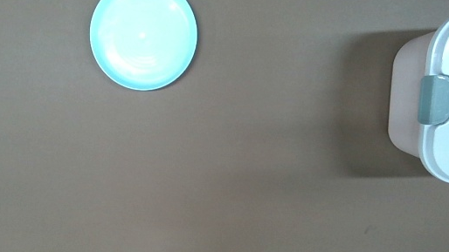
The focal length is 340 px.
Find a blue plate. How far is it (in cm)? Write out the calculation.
Location: (143, 27)
Endpoints: (90, 34), (196, 34)
Apparent span = 196 − 90 = 106 px
Real span ≈ 18.5 cm
Depth = focal length × real span / apparent span = 340 × 18.5 / 106 = 59.3 cm
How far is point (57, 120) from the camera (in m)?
0.630
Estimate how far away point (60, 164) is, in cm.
64.5
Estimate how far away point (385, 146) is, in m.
0.609
